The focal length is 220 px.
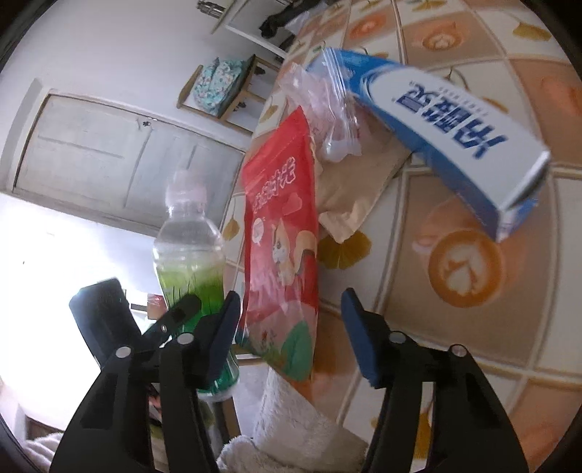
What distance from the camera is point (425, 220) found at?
0.110 m

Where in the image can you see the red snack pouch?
(282, 251)

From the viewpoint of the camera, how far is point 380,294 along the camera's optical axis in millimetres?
122

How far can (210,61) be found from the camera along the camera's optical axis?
3.722ft

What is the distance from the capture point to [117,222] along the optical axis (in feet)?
3.917

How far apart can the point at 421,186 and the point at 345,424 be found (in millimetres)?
161

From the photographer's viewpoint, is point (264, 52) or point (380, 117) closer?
point (380, 117)

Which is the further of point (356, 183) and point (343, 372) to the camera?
point (356, 183)

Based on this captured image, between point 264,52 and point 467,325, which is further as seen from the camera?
point 264,52

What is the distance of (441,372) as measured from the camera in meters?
0.057

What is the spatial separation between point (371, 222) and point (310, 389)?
0.425 feet

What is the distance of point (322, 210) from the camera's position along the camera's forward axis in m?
0.170

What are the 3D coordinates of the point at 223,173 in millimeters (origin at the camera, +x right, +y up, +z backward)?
(-520, 538, -1697)

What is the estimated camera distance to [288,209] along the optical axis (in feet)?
0.580

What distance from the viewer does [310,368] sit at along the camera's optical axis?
4.98 inches

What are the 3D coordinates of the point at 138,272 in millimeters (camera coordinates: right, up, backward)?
(-1061, -224, -1321)

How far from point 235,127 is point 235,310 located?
4.828 ft

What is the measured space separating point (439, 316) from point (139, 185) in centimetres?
174.8
